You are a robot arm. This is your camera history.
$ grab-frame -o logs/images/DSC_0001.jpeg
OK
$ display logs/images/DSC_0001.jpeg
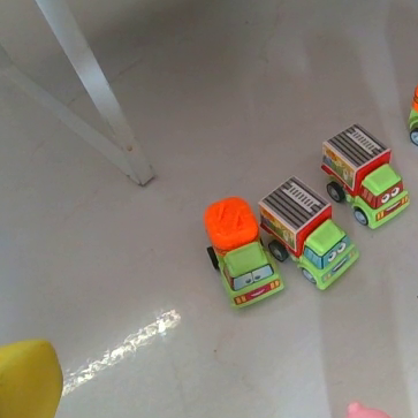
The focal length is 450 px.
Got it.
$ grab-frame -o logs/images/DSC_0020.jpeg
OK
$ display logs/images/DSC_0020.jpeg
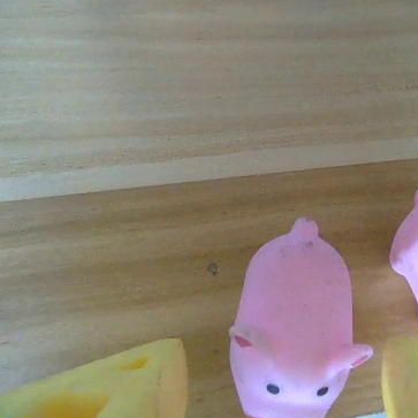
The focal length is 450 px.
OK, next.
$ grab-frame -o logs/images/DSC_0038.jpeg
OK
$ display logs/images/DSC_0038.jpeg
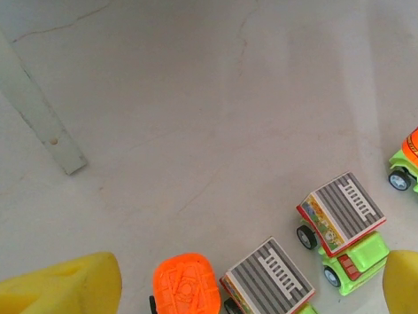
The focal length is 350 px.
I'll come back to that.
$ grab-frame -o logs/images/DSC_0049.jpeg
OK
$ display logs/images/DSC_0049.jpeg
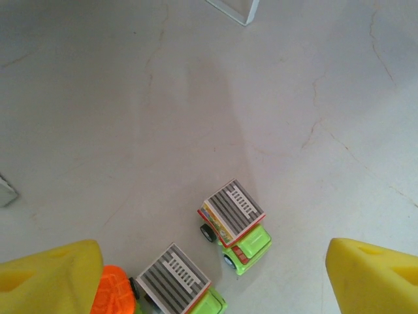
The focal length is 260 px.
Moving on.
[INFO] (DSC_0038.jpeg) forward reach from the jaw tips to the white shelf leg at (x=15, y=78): 0.054 m
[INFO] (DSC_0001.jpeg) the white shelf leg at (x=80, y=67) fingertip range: 0.191 m
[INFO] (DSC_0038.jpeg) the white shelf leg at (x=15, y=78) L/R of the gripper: Left
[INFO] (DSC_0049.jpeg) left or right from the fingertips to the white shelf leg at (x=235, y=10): Right
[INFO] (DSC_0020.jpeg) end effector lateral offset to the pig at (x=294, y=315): Right: 0.002 m
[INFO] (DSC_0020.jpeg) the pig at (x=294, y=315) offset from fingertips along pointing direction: 0.014 m
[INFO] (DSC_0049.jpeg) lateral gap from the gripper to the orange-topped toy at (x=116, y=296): Left: 0.046 m
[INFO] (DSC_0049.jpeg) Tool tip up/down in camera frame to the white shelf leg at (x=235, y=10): Up
